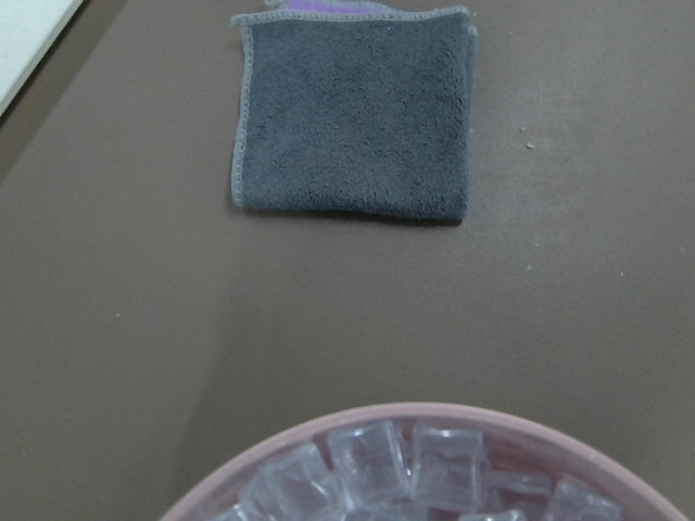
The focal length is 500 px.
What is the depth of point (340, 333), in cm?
25.1
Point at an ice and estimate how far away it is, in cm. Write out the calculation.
Position in the image: (365, 453)
Edge pixels: (337, 470), (403, 458)
Size in pixels = √((403 - 337)² + (470 - 458)²) = 67 px
Actual size ≈ 2.3 cm
Depth = focal length × actual size / size in pixels = 500 × 2.3 / 67 = 17.2 cm
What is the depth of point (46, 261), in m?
0.264
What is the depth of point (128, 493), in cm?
23.4
